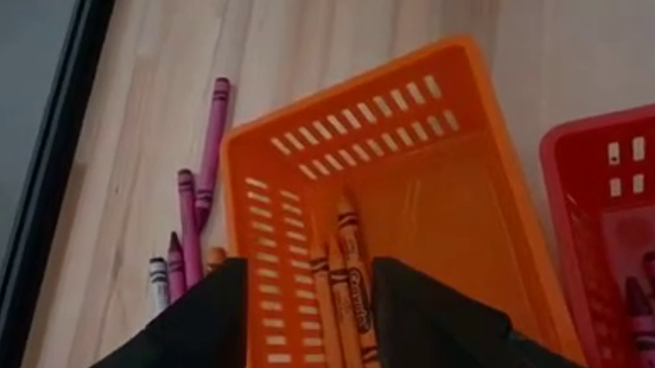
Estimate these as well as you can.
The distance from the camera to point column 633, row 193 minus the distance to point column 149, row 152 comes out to -126 mm.
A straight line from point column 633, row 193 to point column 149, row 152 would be 256 mm long.
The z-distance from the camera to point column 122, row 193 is 334 mm.
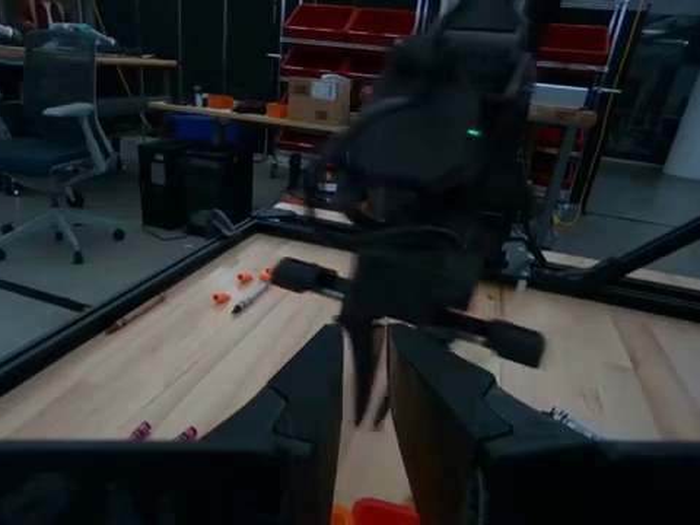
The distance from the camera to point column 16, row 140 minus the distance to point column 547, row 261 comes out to 1762 mm.
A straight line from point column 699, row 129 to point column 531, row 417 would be 6184 mm long.
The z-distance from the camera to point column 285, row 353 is 468 mm.
